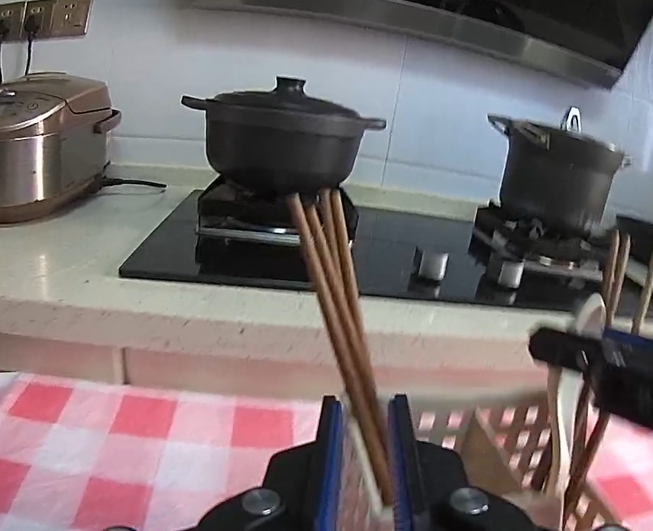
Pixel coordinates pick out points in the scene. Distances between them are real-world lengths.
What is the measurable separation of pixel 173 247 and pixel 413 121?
2.021 ft

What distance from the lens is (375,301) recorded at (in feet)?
1.590

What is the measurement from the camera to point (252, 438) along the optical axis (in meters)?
0.397

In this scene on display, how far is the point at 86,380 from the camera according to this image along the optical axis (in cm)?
43.3

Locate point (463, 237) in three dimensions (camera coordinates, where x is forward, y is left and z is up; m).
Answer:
(0.792, -0.237, 0.051)

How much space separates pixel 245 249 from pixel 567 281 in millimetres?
467

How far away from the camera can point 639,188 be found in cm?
104.4

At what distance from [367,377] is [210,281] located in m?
0.294

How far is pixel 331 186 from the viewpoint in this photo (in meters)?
0.656

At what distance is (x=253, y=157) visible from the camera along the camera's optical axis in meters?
0.595

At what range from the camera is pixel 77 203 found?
2.361 ft

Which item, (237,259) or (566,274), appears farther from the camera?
(566,274)

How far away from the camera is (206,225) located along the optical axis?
60.3 cm

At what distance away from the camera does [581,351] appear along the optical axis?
6.79 inches

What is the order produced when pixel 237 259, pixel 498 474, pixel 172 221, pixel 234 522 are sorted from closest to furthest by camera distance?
1. pixel 234 522
2. pixel 498 474
3. pixel 237 259
4. pixel 172 221

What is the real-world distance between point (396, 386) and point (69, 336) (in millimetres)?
324

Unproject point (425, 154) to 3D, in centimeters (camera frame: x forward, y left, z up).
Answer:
(98.0, -21.0, 24.0)

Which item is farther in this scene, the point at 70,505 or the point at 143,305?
the point at 143,305

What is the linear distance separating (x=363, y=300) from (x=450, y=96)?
649 mm

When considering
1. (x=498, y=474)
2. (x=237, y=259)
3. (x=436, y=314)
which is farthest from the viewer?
(x=237, y=259)

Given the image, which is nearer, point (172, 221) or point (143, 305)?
point (143, 305)

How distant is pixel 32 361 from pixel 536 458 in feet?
1.541

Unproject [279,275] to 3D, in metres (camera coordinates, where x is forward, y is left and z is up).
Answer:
(0.510, 0.051, -0.010)
